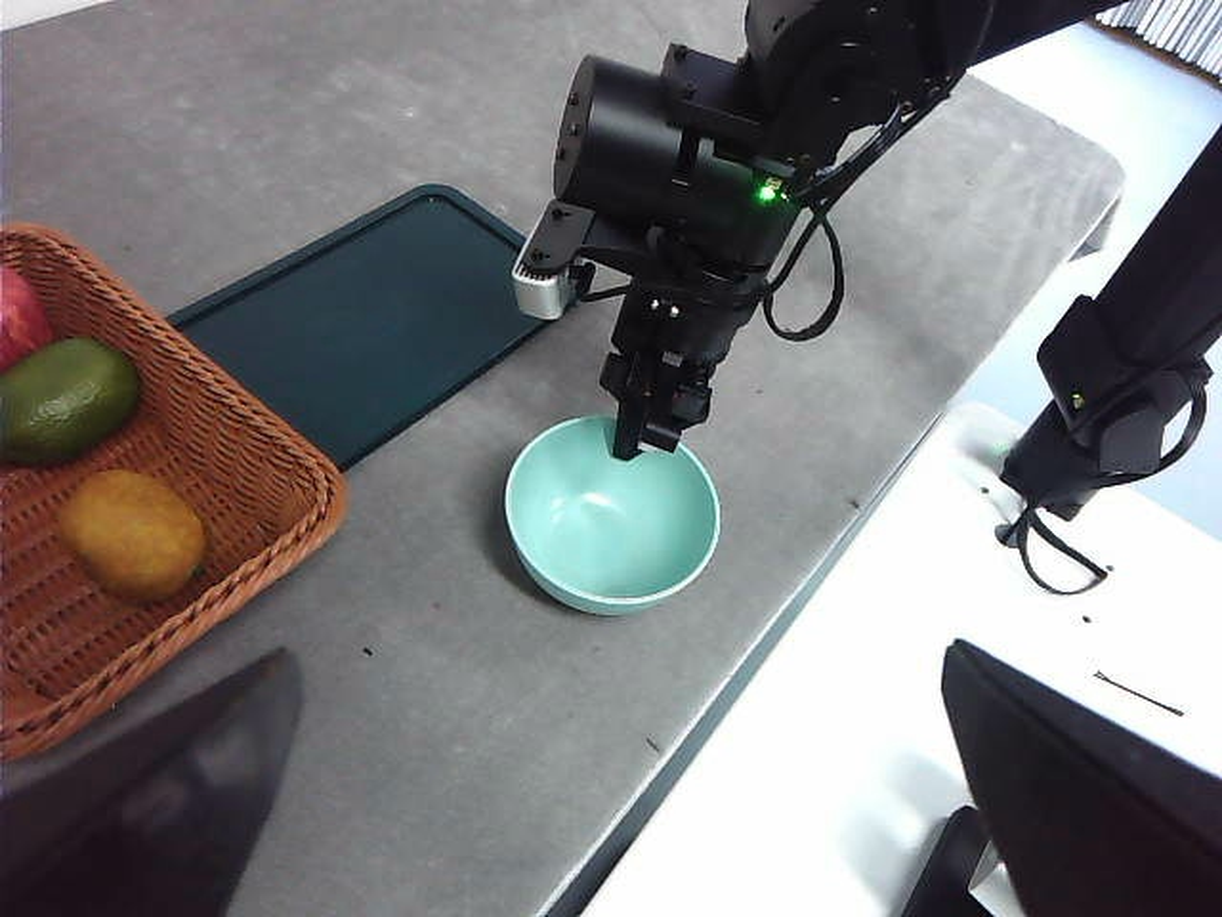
Prompt: Suppose you trimmed away the left half of the picture. Would most of the green fruit at x=63, y=400 remain?
a) yes
b) no
Response: b) no

Prompt: If the green fruit at x=63, y=400 were slid sideways to the nearer side edge of the photo, which edge would it reach, left or right?
a) left
b) right
Response: a) left

